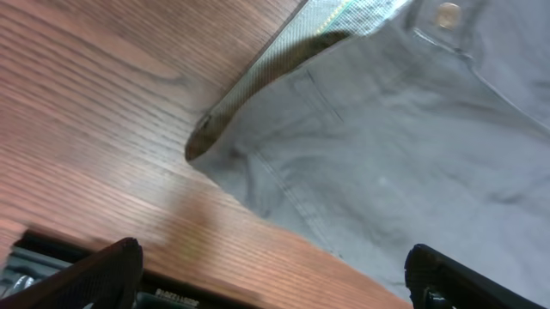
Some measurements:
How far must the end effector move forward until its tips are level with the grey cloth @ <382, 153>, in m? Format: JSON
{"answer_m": 0.151}

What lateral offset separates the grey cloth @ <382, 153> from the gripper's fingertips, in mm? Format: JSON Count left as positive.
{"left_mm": -95}

